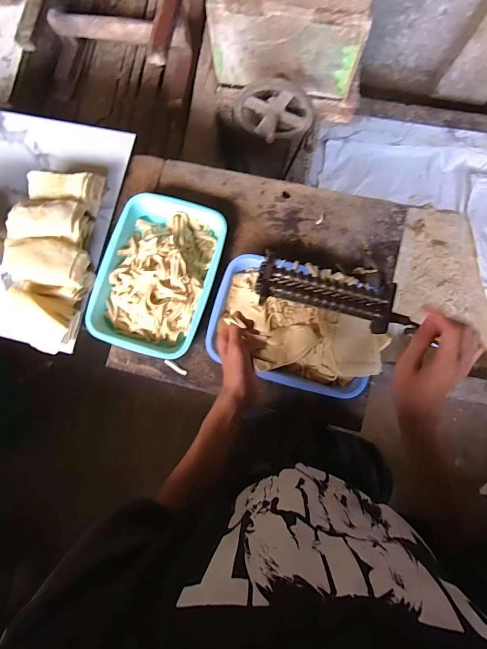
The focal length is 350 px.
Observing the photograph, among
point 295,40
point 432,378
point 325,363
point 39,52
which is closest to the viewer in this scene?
point 432,378

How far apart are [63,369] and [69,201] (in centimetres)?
124.8

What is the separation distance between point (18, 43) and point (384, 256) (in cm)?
120.9

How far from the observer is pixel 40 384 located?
165.0 cm

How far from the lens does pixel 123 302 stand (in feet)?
2.322

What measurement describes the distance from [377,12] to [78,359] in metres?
2.034

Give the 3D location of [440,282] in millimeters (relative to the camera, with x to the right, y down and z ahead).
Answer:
(858, -184, 1513)

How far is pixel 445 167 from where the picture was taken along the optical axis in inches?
62.13

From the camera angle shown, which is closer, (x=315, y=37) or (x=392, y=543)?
(x=392, y=543)

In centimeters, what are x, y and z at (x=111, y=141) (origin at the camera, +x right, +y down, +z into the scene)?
(-29.2, -40.6, 77.0)

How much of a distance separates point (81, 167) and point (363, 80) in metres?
1.608

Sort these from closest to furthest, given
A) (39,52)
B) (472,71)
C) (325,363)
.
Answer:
(325,363), (39,52), (472,71)

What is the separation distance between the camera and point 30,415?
1.659 meters

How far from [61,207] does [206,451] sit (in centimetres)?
54.0

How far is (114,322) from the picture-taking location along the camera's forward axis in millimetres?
716

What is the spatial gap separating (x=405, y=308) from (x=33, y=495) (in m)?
1.962

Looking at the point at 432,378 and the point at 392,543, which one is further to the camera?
the point at 432,378

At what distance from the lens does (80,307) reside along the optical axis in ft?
2.331

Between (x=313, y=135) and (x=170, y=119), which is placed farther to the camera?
(x=170, y=119)

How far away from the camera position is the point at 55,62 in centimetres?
119.1

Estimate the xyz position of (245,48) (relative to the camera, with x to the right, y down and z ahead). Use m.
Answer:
(0.005, -0.676, 0.850)

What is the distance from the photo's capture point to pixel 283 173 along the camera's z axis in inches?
47.01

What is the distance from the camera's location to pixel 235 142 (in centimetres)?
112.7
